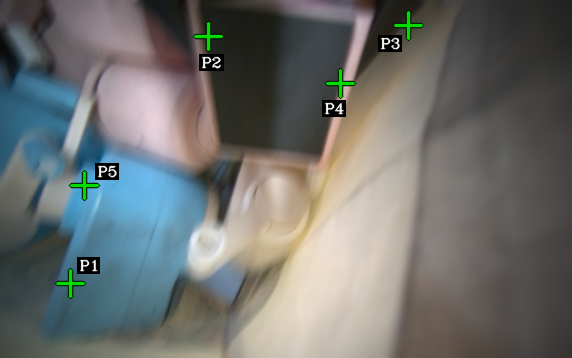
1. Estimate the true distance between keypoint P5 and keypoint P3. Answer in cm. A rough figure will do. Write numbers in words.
fifteen centimetres
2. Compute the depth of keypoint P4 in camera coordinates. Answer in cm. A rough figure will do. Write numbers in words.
seven centimetres
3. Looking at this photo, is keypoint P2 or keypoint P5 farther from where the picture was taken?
keypoint P5
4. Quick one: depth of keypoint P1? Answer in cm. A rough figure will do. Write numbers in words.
nine centimetres
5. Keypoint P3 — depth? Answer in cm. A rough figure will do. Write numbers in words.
eight centimetres
